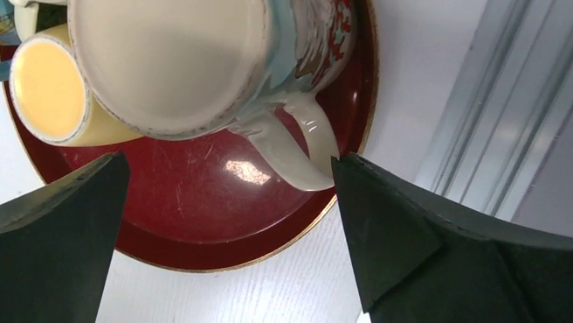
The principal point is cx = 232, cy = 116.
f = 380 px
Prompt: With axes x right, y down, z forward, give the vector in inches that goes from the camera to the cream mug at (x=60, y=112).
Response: [-3.4, -0.1, 7.5]

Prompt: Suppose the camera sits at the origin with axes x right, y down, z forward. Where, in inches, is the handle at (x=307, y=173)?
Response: [1.4, 1.1, 7.0]

